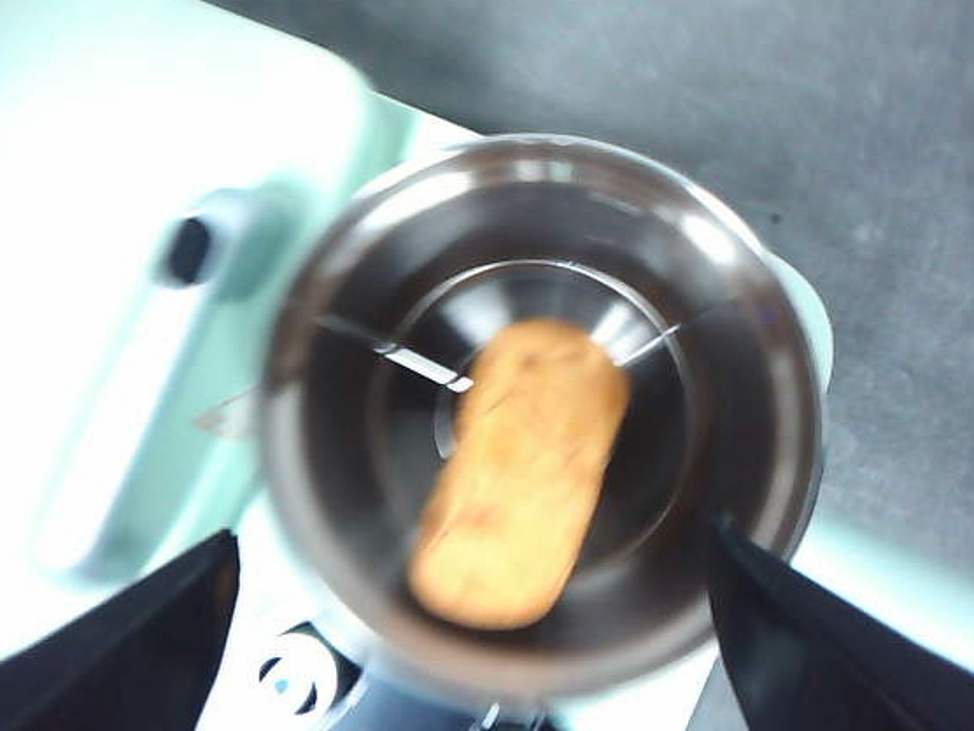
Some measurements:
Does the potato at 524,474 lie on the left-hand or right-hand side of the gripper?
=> right
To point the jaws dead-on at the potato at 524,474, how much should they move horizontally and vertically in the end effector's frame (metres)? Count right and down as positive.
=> (0.013, 0.031)
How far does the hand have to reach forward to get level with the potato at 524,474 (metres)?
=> 0.081
